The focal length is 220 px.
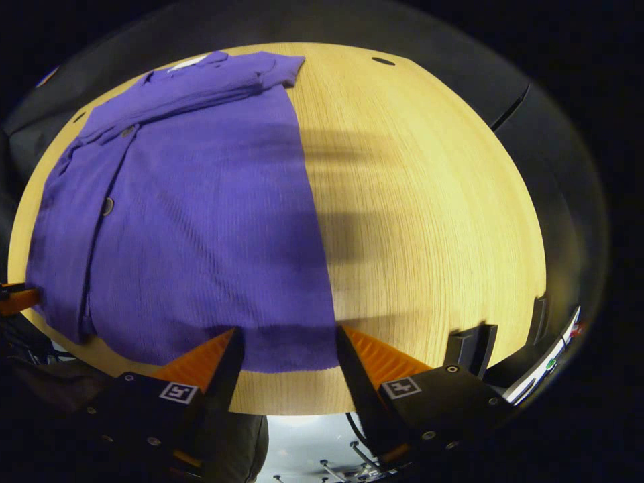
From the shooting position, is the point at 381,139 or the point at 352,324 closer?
the point at 352,324

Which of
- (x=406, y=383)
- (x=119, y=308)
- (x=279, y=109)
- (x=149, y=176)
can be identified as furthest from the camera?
(x=279, y=109)

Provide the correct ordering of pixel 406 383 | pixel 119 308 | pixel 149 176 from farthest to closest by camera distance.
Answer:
pixel 149 176 > pixel 119 308 > pixel 406 383

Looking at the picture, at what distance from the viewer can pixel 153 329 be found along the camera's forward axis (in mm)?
107

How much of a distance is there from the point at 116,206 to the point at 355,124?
249 mm

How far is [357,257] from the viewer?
150 mm

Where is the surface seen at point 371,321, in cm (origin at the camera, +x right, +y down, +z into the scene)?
(3.6, 6.2, 13.8)

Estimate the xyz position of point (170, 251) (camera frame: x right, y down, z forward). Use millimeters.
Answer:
(-107, 7, 126)

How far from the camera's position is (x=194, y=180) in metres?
0.143

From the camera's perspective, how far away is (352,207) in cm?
16.0

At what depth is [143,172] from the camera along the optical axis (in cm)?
13.5

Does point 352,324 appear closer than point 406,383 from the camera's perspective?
No

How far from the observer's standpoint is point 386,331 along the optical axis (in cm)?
13.8

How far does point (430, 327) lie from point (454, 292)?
0.040 metres

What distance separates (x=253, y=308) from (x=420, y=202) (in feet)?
0.532

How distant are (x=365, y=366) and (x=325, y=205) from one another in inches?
4.83

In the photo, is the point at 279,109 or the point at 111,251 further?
the point at 279,109

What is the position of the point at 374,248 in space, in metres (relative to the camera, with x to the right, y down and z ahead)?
(0.038, 0.006, 0.153)

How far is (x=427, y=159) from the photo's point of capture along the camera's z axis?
7.52 inches

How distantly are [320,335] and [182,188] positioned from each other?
0.528 feet

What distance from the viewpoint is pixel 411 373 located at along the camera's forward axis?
0.082 metres

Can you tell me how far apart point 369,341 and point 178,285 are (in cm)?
13.3

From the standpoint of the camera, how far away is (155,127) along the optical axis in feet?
0.496
